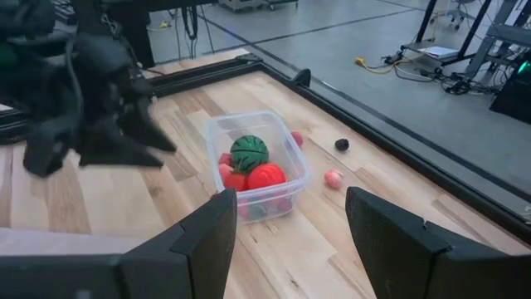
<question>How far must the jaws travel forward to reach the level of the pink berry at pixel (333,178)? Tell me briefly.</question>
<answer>291 mm.</answer>
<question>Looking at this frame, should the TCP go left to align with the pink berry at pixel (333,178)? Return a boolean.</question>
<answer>false</answer>
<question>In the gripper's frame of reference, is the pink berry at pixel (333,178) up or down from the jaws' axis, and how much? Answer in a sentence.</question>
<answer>You'd move 137 mm down.</answer>
